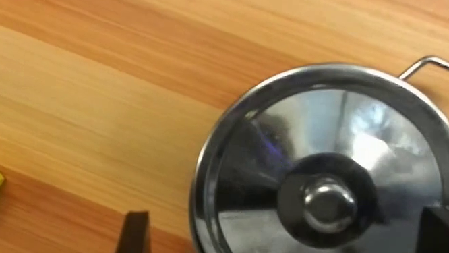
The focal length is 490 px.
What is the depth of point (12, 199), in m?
0.24
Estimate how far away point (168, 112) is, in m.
0.22
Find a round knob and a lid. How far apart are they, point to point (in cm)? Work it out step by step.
Round knob: pixel (328, 197), depth: about 20.3 cm
Lid: pixel (334, 153), depth: about 20.1 cm
Offset in the image plane: about 1.8 cm
Depth offset = 20.3 - 20.1 = 0.2 cm
Total distance = sqrt(offset in the image plane^2 + depth offset^2) = sqrt(1.8^2 + 0.2^2) = 1.8 cm
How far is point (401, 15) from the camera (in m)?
0.21
